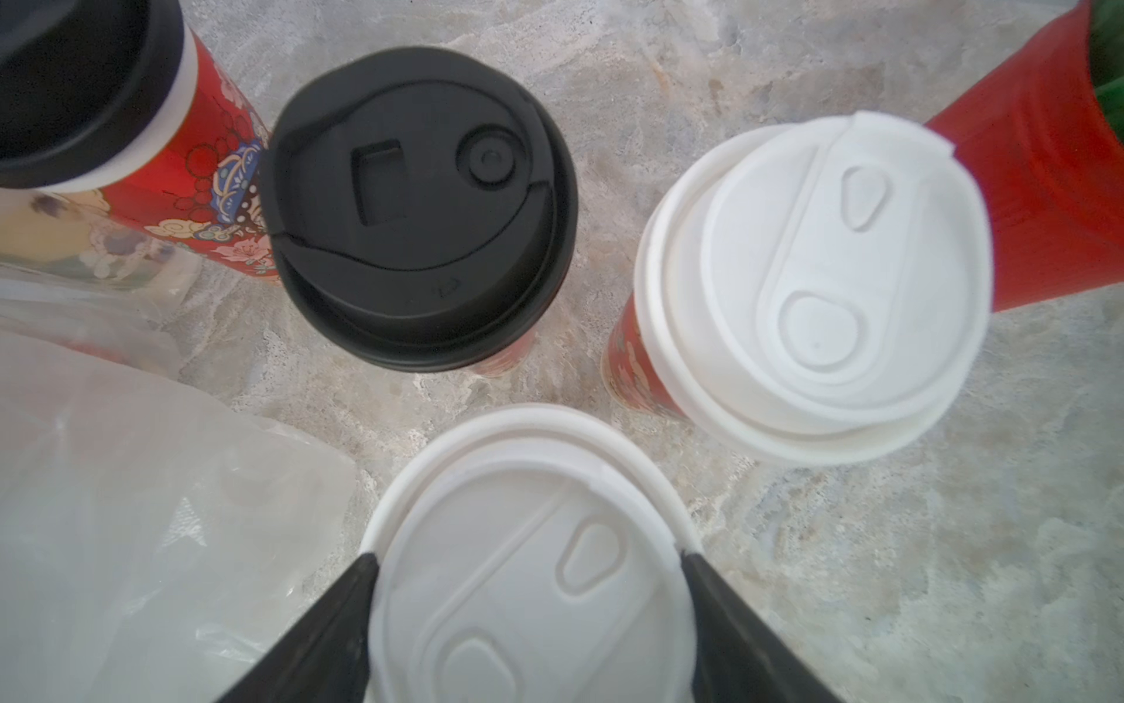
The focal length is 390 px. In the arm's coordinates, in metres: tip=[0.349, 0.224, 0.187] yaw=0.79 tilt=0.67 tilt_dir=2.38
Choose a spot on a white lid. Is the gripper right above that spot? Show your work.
White lid: at (516, 536)
Where the gripper would land: (539, 576)
Gap right in the picture: about -0.006 m
Gap up in the picture: about 0.010 m
Picture right, in the arm's axes = (cos(yaw), sin(yaw)) = (cos(0.79), sin(0.79)) = (0.704, 0.710)
Picture up, in the arm's axes = (-sin(yaw), cos(yaw)) = (-0.710, 0.704)
Move = gap right * picture right + gap up * picture up = -0.006 * (0.704, 0.710) + 0.010 * (-0.710, 0.704) = (-0.011, 0.003) m
Target = tip + move = (0.349, 0.224) + (-0.011, 0.003) = (0.338, 0.227) m
Distance to move = sqrt((-0.011)^2 + 0.003^2) = 0.011 m
Lined up (within 0.02 m)? 0.011 < 0.02, so yes
